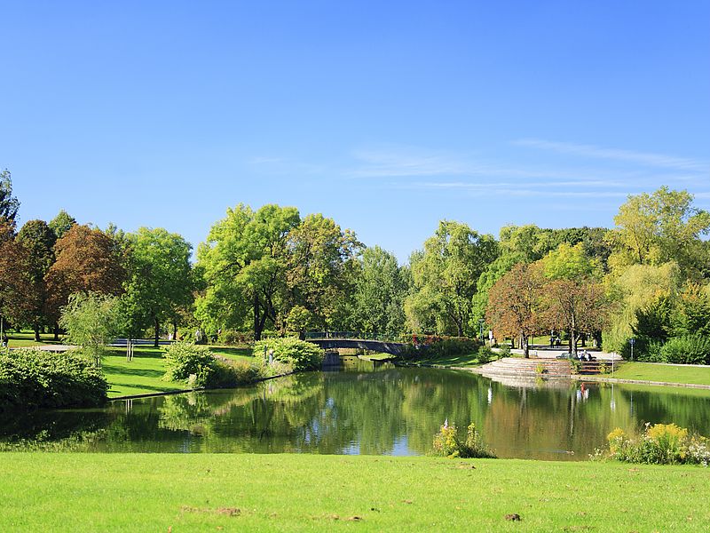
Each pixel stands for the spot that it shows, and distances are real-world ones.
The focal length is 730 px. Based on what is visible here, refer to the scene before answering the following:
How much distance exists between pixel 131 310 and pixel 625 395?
34907mm

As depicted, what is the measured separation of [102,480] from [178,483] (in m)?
1.39

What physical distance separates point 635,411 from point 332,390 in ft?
57.4

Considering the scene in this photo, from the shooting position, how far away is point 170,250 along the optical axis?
59120 mm

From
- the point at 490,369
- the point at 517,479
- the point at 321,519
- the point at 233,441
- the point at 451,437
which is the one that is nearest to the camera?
the point at 321,519

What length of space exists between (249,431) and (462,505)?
16.2 m

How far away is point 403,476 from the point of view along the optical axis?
14.1m

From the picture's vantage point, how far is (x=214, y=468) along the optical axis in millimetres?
15078

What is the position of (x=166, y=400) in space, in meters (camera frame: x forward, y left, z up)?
(35.10, 9.06, -6.42)

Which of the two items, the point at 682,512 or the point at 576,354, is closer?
the point at 682,512

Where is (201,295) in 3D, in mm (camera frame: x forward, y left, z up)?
(71622, 15008, -2828)

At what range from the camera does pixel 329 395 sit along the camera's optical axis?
132 ft

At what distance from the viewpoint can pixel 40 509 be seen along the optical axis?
10097mm

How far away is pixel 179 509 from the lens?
33.6ft

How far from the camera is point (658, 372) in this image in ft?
162

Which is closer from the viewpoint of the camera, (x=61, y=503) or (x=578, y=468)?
(x=61, y=503)

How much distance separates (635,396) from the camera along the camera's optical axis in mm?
40159

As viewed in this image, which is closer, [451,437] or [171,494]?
[171,494]

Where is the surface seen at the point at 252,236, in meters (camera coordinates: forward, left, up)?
(64.01, 8.98, 2.61)

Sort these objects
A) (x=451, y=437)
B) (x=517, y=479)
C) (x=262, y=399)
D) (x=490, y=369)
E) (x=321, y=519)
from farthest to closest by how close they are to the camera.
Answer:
(x=490, y=369), (x=262, y=399), (x=451, y=437), (x=517, y=479), (x=321, y=519)

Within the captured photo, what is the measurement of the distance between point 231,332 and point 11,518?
5761 centimetres

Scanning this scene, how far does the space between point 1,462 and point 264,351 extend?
40628 millimetres

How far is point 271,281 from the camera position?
63028mm
